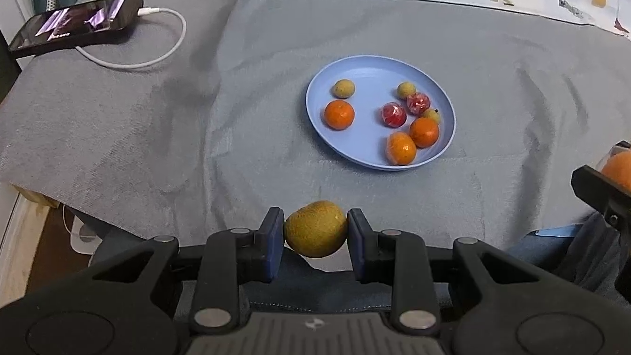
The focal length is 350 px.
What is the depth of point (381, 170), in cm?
38.9
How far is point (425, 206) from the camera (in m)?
0.38
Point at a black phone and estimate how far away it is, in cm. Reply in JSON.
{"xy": [104, 20], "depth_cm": 29.0}
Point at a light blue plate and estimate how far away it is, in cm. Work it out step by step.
Location: (375, 75)
Opposite edges: (307, 87), (452, 138)
Apparent size = √((452 − 307)² + (138 − 87)²) = 154 px
True size ≈ 19.9 cm
Distance from the camera = focal length × true size ÷ apparent size = 350 × 19.9 ÷ 154 = 45.2 cm
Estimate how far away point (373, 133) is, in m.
0.44
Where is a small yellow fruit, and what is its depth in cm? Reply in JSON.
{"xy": [315, 230], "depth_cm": 13.5}
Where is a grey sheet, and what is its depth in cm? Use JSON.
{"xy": [185, 147], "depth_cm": 34.0}
